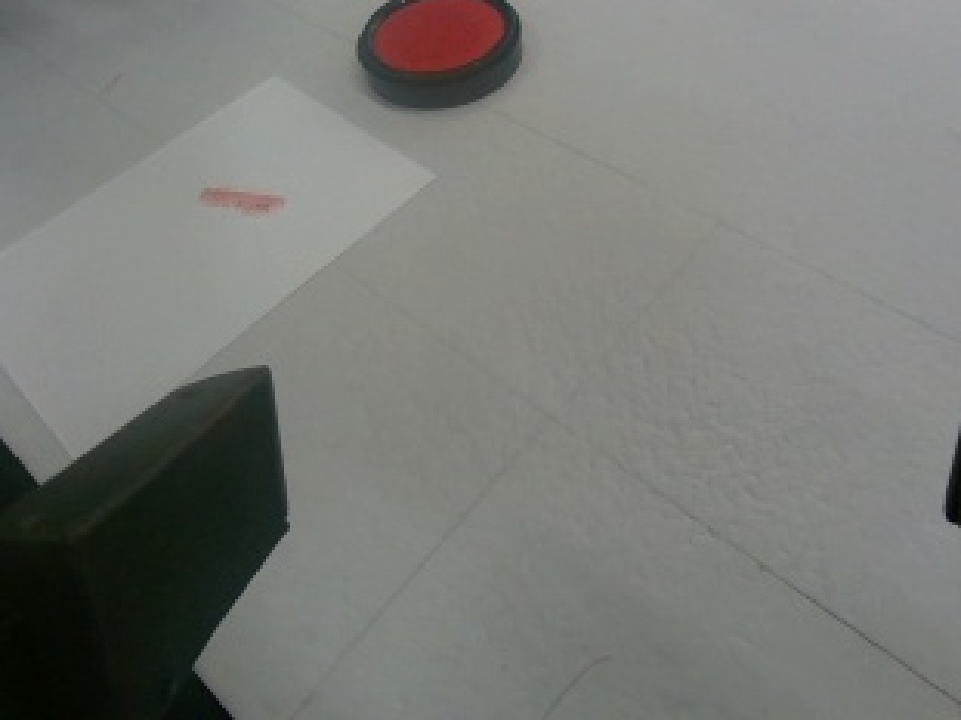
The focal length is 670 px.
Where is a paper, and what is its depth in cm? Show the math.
Location: (131, 285)
Opposite edges: (10, 375), (353, 127)
Size in pixels = √((353 − 10)² + (375 − 127)²) = 423 px
True size ≈ 14.7 cm
Distance from the camera = focal length × true size / size in pixels = 670 × 14.7 / 423 = 23.3 cm
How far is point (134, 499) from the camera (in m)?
0.061
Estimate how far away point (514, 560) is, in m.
0.174
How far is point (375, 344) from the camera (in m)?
0.213
